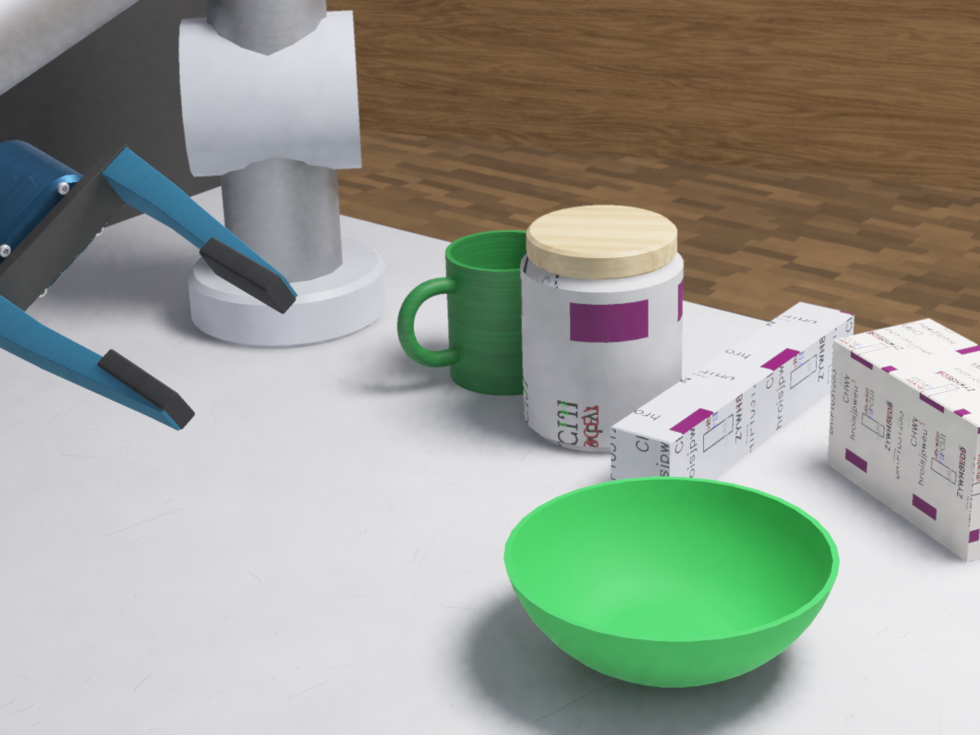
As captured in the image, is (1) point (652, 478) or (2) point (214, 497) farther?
(2) point (214, 497)

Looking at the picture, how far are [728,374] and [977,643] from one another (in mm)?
233

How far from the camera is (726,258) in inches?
124.54

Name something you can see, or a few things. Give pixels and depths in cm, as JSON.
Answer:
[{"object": "jar", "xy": [598, 320], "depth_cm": 100.0}]

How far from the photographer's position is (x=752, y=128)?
3.578 metres

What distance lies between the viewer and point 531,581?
854 millimetres

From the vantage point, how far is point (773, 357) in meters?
1.046

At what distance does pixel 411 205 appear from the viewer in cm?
346.7

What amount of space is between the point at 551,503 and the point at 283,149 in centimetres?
36.9

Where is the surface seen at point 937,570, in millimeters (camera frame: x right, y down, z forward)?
(216, 98, 909)

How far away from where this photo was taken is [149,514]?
985 mm

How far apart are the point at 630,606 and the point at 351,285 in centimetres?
38.3

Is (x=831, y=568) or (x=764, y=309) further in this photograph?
(x=764, y=309)

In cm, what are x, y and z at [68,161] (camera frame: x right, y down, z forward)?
(-30.6, -15.0, 136.7)

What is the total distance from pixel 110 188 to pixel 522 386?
400 millimetres

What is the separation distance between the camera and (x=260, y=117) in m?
1.136

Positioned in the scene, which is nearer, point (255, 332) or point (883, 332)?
point (883, 332)

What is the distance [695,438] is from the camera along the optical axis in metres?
0.973
